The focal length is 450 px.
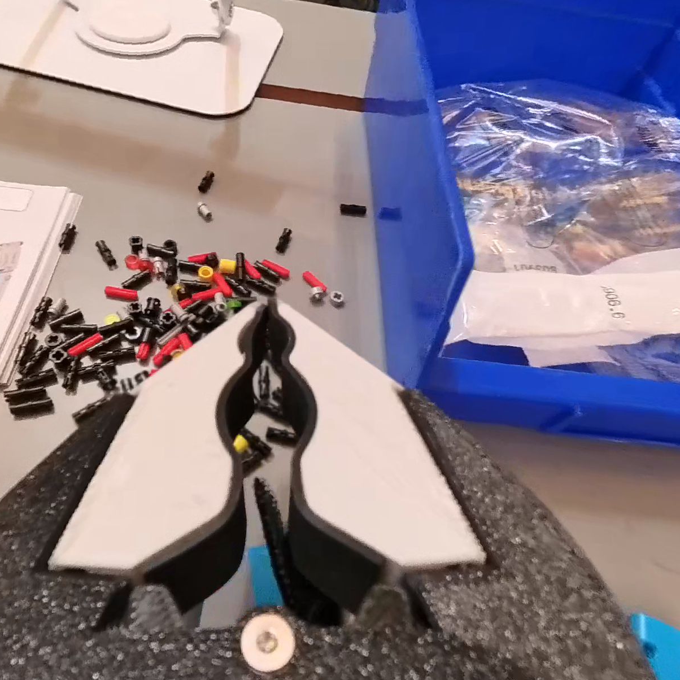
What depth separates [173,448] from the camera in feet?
0.25

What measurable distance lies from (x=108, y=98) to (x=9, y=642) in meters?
0.35

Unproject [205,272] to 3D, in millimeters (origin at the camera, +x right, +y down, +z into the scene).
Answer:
(-74, -35, 234)

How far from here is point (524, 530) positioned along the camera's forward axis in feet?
0.24

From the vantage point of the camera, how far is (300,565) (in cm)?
7.7

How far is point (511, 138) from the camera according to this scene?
0.930ft

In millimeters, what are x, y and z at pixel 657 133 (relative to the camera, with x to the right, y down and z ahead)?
(191, -128, 322)

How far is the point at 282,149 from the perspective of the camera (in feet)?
1.03

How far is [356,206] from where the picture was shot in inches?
11.50

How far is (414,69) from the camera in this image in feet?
0.69

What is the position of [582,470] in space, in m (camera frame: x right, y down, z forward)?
(0.108, 0.061, 0.230)

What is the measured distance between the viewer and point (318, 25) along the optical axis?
0.43 metres

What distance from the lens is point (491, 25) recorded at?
339 mm

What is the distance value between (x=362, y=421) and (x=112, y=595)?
0.05 metres
